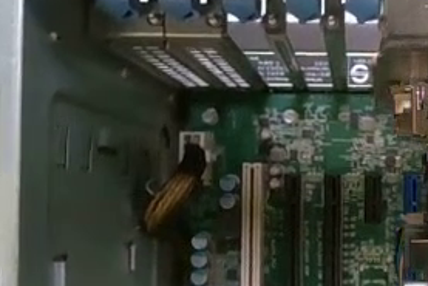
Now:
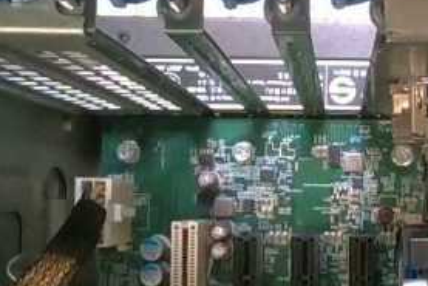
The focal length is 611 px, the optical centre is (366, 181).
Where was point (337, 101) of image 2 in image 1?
[356, 81]
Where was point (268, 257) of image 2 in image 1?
[307, 190]
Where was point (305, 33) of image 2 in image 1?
[341, 36]
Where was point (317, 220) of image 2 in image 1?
[342, 164]
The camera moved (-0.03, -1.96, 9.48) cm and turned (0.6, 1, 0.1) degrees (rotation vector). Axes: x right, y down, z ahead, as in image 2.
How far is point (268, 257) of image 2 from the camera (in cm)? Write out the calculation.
Same point in image 1: (307, 190)
Lens distortion: small
Without the rotation = (307, 190) rotated by (-0.6, -1, -0.1) degrees = (296, 197)
Parallax in y = 197 - 257 = -60 px
Pixels from centre = 197 - 181 = 16 px
Depth = (focal length × move down - pixels from centre × move ahead) / parallax = (611 × (-1.96) - 16 × 9.48) / (-60) = (-1197.56 - 151.68) / (-60) = -1349.24 / (-60) = 22.5 cm
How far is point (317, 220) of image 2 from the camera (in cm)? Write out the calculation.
Same point in image 1: (342, 164)
Lens distortion: small
Without the rotation = (342, 164) rotated by (-0.6, -1, -0.1) degrees = (331, 170)
Parallax in y = 170 - 220 = -50 px
Pixels from centre = 170 - 181 = -11 px
Depth = (focal length × move down - pixels from centre × move ahead) / parallax = (611 × (-1.96) - (-11) × 9.48) / (-50) = (-1197.56 - (-104.28)) / (-50) = -1093.28 / (-50) = 21.9 cm
